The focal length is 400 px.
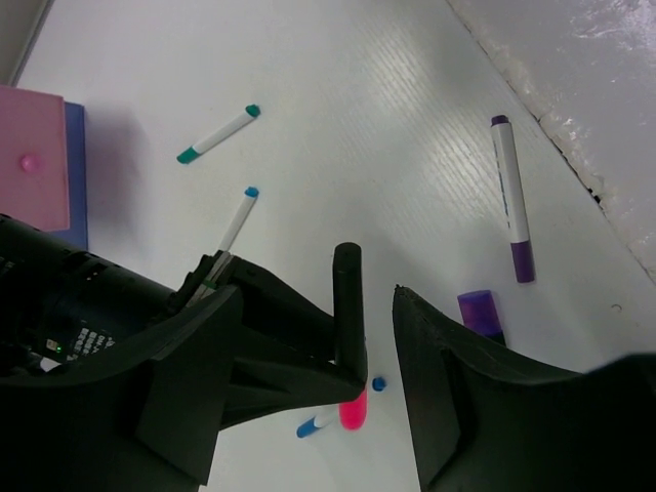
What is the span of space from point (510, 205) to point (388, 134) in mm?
113

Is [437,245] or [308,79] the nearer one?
[437,245]

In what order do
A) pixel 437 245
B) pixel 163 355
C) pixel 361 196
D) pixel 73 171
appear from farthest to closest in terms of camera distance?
pixel 73 171, pixel 361 196, pixel 437 245, pixel 163 355

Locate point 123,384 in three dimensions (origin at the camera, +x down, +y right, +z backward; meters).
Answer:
(0.023, -0.035, -0.068)

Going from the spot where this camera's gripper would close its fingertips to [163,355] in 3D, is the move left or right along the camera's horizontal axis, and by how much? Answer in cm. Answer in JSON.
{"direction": "left", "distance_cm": 2.8}

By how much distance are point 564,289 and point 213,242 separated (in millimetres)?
345

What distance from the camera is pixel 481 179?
302 mm

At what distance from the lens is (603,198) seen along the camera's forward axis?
262 mm

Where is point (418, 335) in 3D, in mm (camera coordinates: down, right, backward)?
(24, 23, -109)

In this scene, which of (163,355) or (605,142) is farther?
(605,142)

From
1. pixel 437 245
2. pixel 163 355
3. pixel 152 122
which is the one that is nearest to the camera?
pixel 163 355

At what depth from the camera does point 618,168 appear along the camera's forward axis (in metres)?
0.255

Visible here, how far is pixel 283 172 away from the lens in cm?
39.3

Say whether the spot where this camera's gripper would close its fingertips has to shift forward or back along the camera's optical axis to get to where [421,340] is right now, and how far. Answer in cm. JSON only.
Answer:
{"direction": "back", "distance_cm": 4.5}

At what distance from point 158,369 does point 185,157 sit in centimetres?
41.6

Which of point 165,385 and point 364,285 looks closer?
point 165,385

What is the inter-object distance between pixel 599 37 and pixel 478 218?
0.448 ft

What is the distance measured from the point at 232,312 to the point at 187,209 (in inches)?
14.31

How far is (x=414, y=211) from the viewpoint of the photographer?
0.331 metres

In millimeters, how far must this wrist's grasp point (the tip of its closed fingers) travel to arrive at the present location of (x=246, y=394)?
77

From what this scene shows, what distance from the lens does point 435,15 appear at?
0.995 feet

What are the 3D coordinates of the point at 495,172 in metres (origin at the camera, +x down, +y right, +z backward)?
(-0.055, 0.121, -0.296)

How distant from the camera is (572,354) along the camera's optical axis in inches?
11.22

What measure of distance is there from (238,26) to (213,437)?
0.398 meters

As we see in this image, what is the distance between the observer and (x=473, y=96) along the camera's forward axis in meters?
0.297

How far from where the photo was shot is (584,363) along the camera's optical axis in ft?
0.926

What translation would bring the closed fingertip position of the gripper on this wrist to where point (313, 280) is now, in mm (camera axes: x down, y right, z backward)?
(14, -11, -242)
